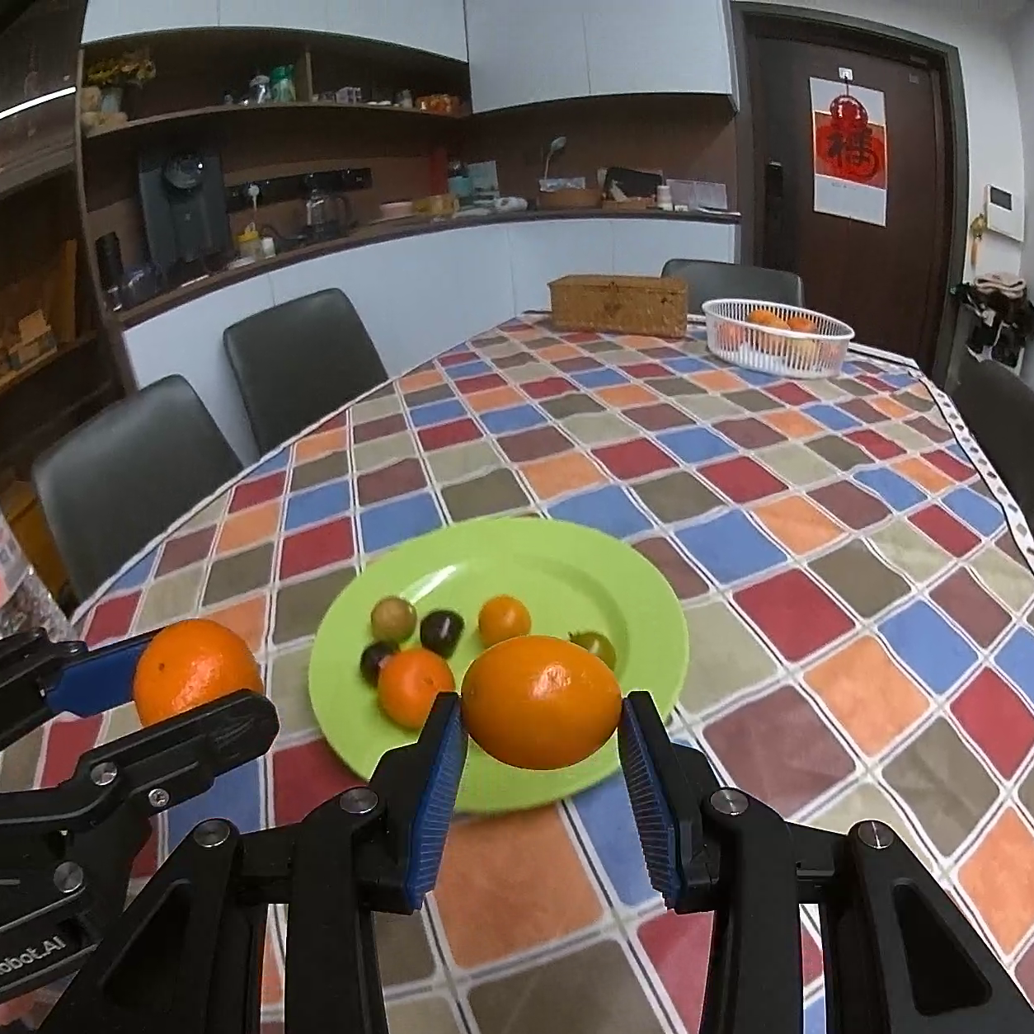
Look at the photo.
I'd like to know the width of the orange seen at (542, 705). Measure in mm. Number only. 36
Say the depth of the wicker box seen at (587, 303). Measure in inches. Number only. 33
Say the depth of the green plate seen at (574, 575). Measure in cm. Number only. 33
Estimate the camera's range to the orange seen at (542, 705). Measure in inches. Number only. 4
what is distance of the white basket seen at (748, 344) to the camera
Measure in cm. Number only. 69
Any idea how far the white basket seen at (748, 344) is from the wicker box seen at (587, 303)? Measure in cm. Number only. 32
